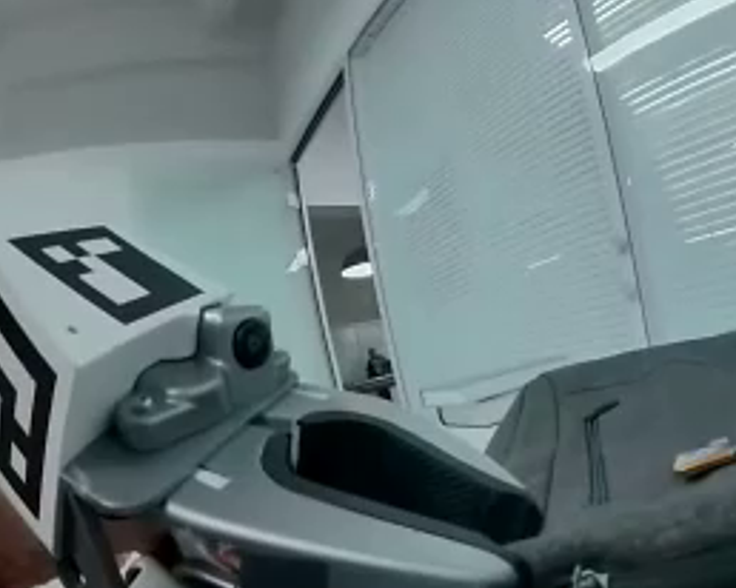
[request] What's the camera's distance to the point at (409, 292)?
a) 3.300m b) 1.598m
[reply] b) 1.598m
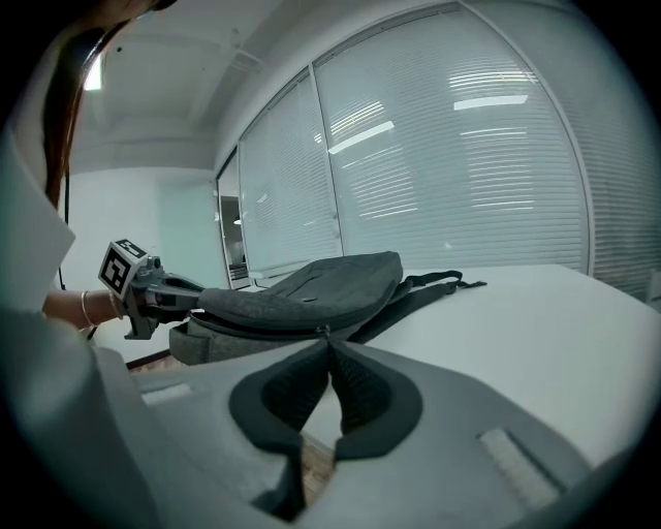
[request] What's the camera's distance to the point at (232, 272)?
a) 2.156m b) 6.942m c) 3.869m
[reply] a) 2.156m
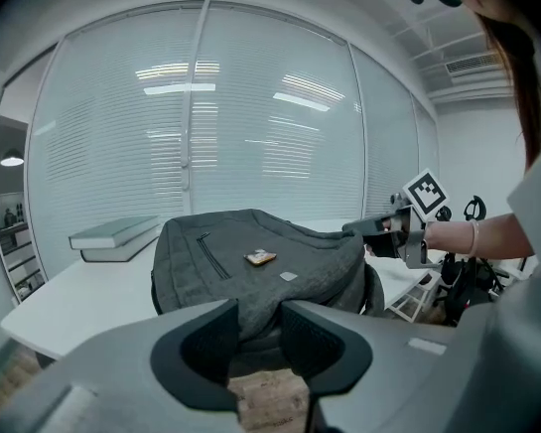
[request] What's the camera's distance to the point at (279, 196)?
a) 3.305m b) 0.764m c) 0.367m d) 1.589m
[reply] b) 0.764m
